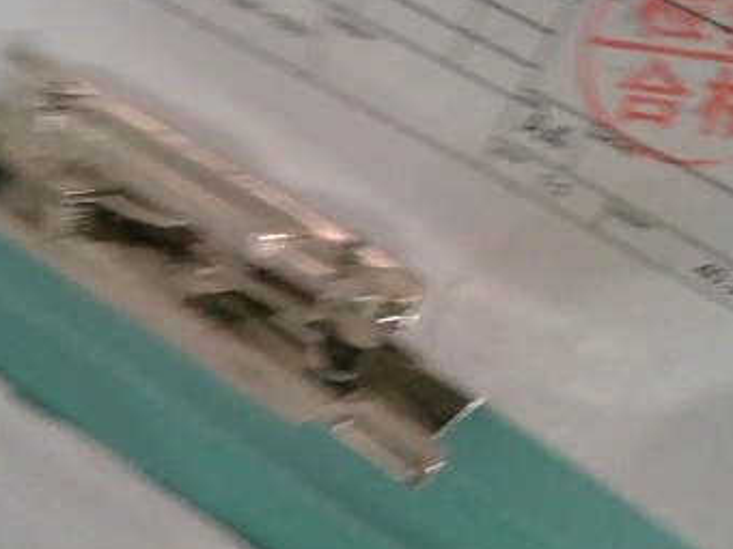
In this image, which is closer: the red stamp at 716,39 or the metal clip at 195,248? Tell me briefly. It looks like the red stamp is nearer.
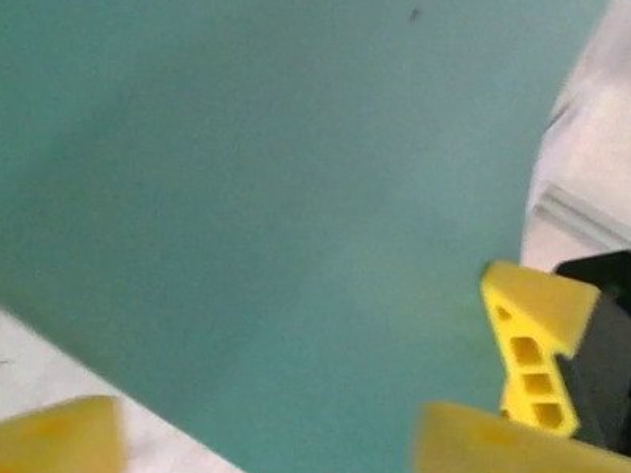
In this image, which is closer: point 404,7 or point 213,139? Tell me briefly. It looks like point 213,139 is nearer.
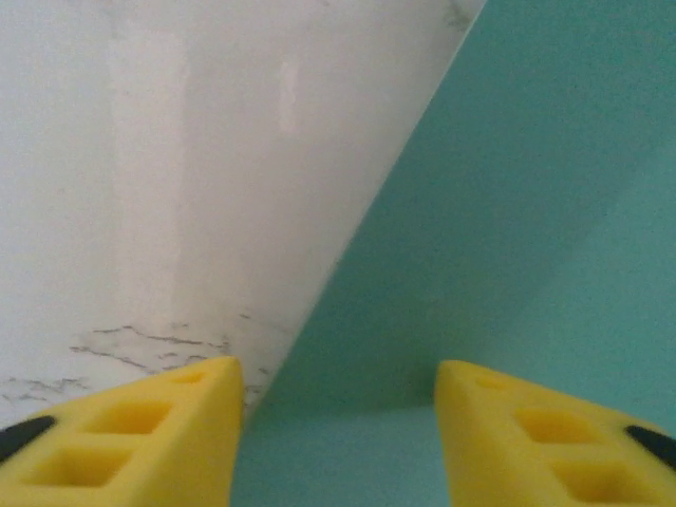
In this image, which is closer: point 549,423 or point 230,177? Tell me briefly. It looks like point 549,423 is nearer.
